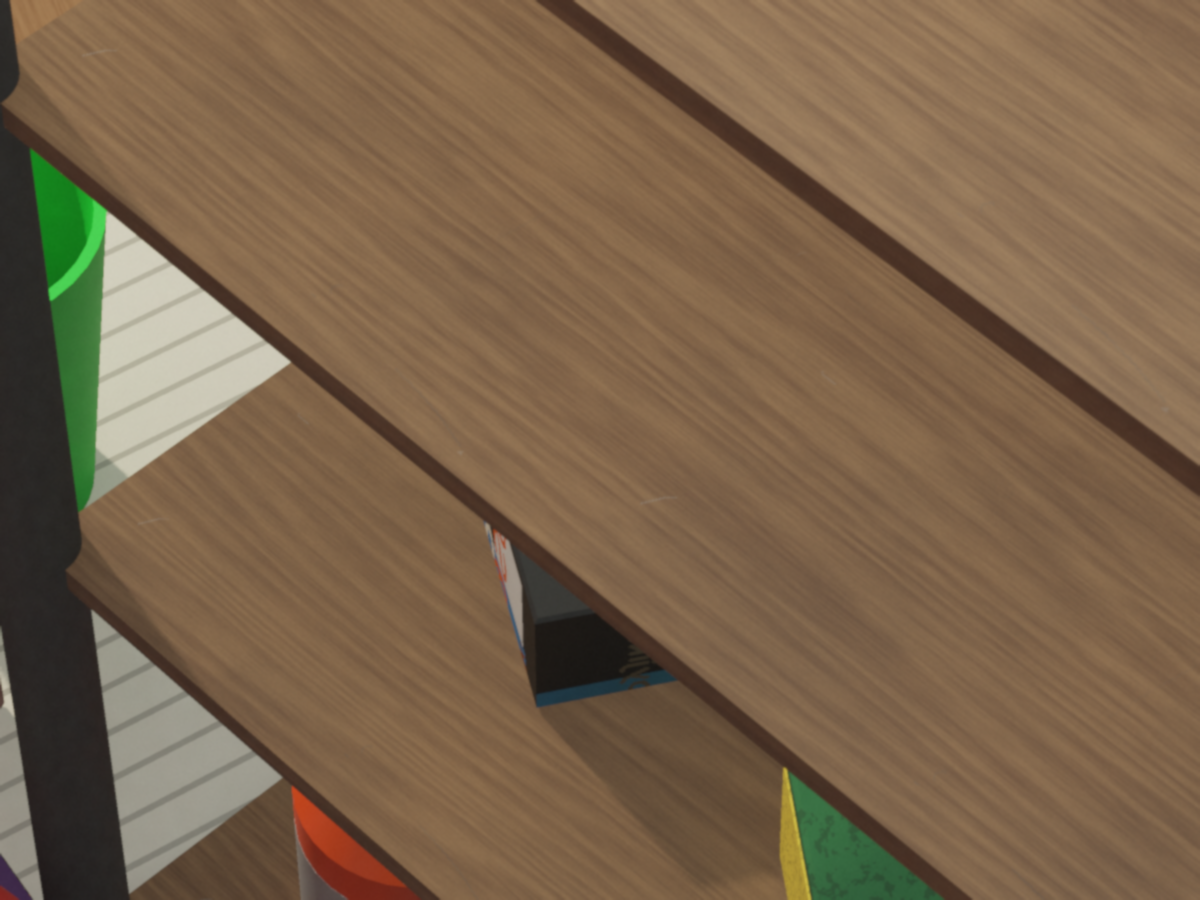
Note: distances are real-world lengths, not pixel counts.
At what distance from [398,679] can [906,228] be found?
1.055 ft

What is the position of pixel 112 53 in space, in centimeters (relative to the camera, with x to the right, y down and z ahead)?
(-9.1, -7.4, 94.3)

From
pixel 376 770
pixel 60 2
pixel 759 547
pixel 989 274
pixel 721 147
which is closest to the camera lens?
pixel 989 274

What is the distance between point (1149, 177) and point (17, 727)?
0.426m

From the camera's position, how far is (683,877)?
0.994m

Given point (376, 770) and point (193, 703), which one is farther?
point (193, 703)

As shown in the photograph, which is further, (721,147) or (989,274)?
(721,147)

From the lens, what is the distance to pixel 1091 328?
2.341 ft

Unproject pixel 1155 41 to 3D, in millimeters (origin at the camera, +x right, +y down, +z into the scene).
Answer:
(83, -61, 749)

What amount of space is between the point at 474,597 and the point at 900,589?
0.634ft

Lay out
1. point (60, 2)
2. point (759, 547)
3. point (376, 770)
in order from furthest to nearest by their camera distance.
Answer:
point (60, 2) → point (376, 770) → point (759, 547)

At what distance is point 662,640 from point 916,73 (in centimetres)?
14.5

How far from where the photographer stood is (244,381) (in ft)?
4.162

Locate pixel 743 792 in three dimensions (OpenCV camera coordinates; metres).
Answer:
(0.029, 0.069, 1.007)

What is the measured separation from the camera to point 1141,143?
736mm

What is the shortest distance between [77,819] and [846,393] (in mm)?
285

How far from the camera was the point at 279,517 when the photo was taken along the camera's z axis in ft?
3.453

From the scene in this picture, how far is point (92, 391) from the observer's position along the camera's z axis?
47.63 inches

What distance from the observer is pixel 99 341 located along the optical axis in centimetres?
120.3

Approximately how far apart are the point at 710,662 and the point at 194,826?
353 mm

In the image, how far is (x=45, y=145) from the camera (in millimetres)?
931

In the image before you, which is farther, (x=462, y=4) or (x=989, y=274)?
(x=462, y=4)

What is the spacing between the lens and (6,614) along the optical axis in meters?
1.056
